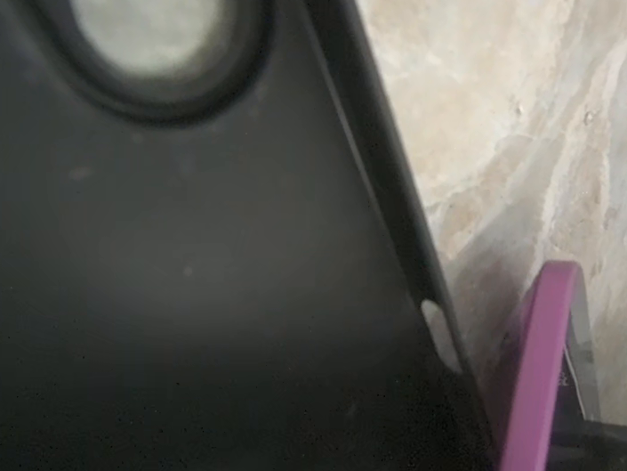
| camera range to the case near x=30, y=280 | 6.6 centimeters |
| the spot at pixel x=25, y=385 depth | 6.9 centimeters |
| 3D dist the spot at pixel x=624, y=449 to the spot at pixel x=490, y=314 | 7.3 centimeters |
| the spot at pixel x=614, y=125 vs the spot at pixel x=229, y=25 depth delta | 7.3 centimeters |
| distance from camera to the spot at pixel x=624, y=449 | 15.8 centimeters |
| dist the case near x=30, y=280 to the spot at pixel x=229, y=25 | 3.1 centimeters |
